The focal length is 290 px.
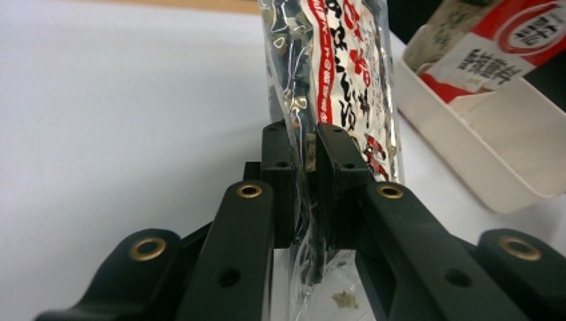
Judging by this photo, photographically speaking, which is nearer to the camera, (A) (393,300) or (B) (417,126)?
(A) (393,300)

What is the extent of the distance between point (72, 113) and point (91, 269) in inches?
4.21

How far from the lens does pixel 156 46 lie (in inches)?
10.43

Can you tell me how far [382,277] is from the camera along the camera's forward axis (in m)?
0.073

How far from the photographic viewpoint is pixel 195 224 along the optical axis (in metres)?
0.179

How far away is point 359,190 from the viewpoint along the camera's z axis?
82mm

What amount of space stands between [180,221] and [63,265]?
59 millimetres

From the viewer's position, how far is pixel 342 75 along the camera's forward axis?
127 millimetres

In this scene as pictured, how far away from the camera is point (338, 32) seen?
0.427 ft

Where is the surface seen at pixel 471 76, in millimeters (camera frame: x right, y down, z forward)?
(228, -101, 348)

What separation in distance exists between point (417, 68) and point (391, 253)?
14.32 inches

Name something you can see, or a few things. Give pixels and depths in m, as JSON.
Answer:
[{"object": "bag", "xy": [334, 87], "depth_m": 0.123}, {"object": "tray", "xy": [482, 149], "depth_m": 0.307}]

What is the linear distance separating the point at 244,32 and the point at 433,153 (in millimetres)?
271

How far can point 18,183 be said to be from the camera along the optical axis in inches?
6.02

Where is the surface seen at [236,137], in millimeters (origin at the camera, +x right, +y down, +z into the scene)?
(-38, -19, 237)

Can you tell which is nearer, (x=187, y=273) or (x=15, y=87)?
(x=187, y=273)

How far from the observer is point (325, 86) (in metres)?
0.120

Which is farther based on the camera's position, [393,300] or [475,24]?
[475,24]
